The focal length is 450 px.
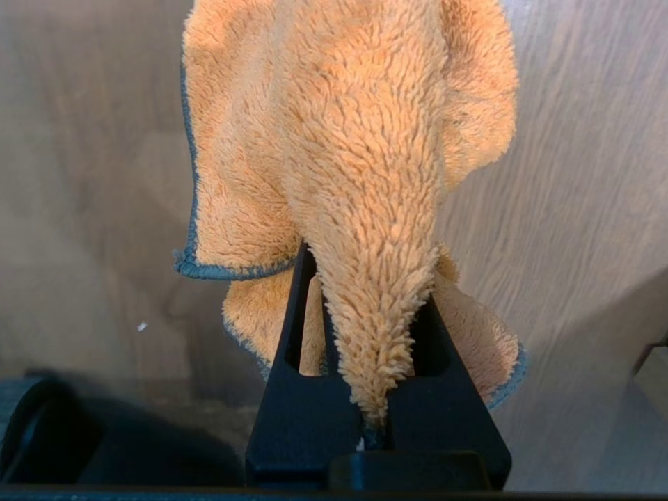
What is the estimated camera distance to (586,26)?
35.7cm

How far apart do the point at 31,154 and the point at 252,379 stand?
1.092 ft

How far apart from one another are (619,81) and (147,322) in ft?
1.669

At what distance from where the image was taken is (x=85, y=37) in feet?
1.105

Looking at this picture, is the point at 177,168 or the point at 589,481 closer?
the point at 177,168

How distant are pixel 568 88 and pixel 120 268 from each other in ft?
1.474

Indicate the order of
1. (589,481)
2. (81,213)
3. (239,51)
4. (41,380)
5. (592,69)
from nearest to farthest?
(239,51) < (592,69) < (81,213) < (41,380) < (589,481)

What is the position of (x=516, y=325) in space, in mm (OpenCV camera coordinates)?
(207, 86, 516)

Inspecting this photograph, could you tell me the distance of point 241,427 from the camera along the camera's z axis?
1.921ft

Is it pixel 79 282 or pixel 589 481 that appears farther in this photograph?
pixel 589 481

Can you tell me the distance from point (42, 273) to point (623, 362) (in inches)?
26.57

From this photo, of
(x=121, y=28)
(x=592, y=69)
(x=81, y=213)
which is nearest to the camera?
(x=121, y=28)

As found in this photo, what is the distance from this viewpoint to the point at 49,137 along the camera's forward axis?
0.375 metres

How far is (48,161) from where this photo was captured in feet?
1.265

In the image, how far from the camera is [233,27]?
0.436 feet

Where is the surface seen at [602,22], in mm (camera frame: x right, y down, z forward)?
(210, -179, 356)

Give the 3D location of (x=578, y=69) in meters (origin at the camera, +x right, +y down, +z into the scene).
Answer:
(0.201, -0.149, 0.373)

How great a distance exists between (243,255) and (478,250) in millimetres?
367

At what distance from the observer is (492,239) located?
45.5 centimetres

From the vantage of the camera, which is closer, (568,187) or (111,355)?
(568,187)

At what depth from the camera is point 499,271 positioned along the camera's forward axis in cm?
47.6

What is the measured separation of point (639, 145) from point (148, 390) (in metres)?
0.587

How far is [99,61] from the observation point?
0.346 m
